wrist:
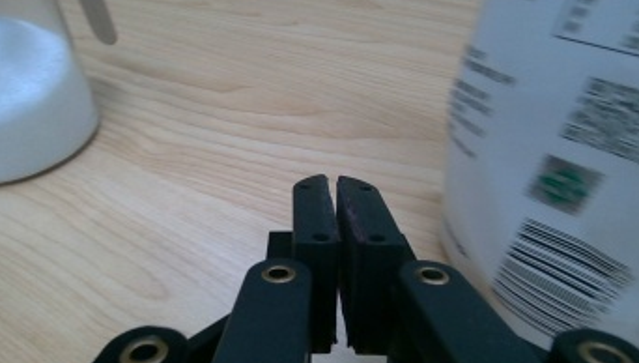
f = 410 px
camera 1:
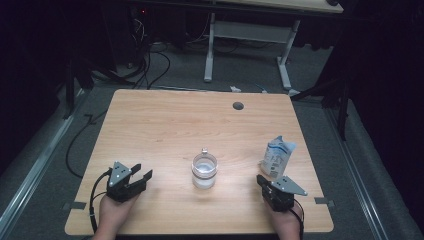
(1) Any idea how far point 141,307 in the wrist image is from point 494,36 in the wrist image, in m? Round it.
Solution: approximately 0.13 meters
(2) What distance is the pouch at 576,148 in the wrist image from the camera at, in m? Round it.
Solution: approximately 0.10 meters
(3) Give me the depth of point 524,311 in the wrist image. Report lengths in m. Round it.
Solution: approximately 0.12 meters
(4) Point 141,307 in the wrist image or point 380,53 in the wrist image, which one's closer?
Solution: point 141,307 in the wrist image
